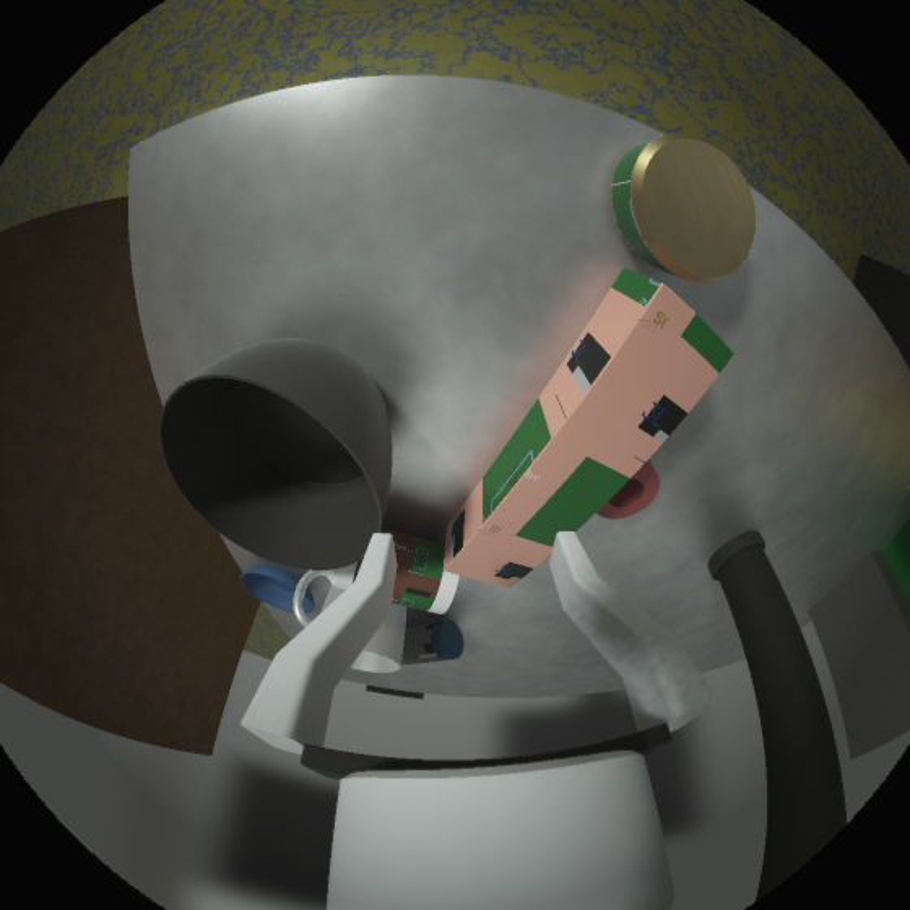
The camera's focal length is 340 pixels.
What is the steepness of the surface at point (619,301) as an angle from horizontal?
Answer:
~90 degrees
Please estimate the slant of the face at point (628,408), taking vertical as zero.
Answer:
~90 degrees
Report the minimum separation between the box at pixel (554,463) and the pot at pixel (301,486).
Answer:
~2.6 inches
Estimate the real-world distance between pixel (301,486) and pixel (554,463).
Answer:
~8.2 inches
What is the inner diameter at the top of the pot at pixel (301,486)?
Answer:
~6.0 inches
